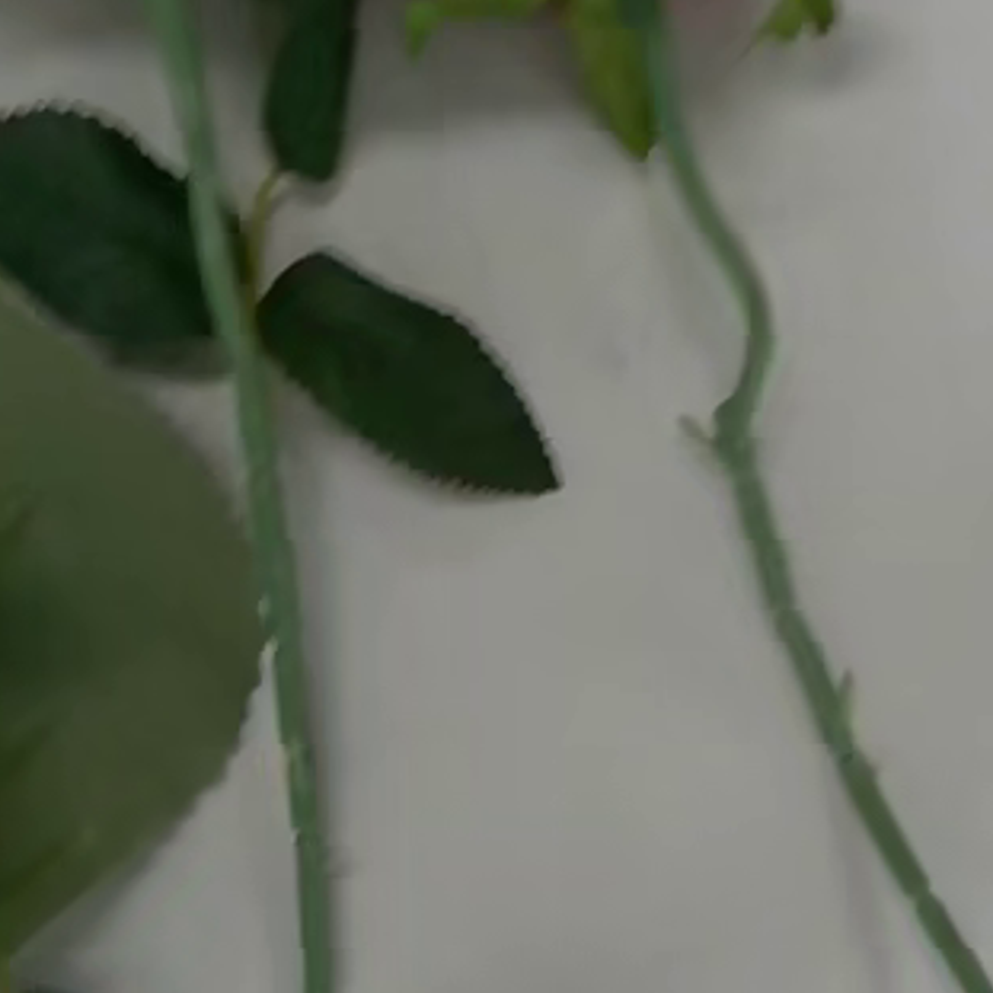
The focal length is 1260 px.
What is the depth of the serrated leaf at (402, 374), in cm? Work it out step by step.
True size: about 6.0 cm
Edge pixels: (271, 287), (558, 478)
Apparent size = sqrt((558 - 271)^2 + (478 - 287)^2) = 345 px
Distance from the camera = focal length * true size / apparent size = 1260 * 6.0 / 345 = 21.9 cm
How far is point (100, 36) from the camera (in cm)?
20.4
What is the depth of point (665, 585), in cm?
23.8
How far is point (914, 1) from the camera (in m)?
0.246
